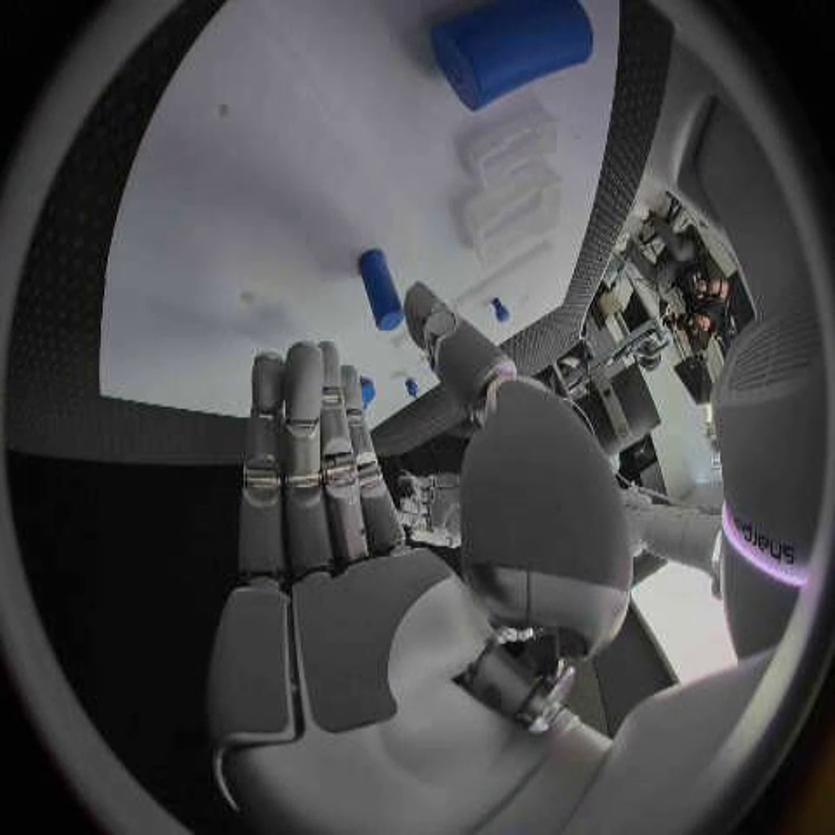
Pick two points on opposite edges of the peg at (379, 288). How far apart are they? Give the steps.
Real span ≈ 4.1 cm
Opposite edges: (368, 251), (393, 329)
Apparent span = √((393 - 368)² + (329 - 251)²) = 82 px
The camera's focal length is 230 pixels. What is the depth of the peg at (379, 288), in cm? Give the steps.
Distance from the camera = focal length × real span / apparent span = 230 × 4.1 / 82 = 11.5 cm
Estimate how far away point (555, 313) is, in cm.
33.2
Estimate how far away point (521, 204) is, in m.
0.128
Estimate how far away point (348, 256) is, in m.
0.121
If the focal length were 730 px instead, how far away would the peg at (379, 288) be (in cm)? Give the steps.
Distance from the camera = focal length × real span / apparent span = 730 × 4.1 / 82 = 36.5 cm
